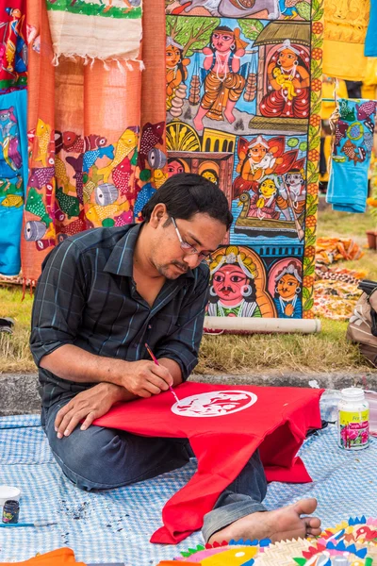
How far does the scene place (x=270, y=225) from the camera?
4.86 meters

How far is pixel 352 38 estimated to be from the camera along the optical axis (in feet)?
16.1

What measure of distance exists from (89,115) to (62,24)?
0.49 metres

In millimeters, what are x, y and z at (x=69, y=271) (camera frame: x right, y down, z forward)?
(-477, -47, 3152)

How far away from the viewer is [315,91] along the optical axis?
4.75 m

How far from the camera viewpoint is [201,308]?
3500 mm

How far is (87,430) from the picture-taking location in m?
3.02

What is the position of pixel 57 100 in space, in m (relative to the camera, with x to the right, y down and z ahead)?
(-0.73, -1.02, 4.39)

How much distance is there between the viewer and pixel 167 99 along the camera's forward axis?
184 inches

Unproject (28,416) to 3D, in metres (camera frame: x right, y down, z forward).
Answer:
(-0.81, 0.68, 3.99)

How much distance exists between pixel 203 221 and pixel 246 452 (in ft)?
2.88

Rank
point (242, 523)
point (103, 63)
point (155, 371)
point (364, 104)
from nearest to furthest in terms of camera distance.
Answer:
point (242, 523) < point (155, 371) < point (103, 63) < point (364, 104)

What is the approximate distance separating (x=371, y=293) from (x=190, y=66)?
5.59 ft

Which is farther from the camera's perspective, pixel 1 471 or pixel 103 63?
pixel 103 63

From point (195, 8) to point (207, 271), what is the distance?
6.24ft

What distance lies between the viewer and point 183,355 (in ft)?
11.0

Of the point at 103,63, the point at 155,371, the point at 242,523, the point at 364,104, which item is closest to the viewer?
the point at 242,523

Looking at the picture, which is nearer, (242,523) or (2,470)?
(242,523)

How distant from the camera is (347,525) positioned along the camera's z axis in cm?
238

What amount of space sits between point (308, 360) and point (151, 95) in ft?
5.77

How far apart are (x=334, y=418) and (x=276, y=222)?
1.36 m

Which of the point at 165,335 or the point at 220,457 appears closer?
the point at 220,457

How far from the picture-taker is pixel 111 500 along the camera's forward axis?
3.01 m
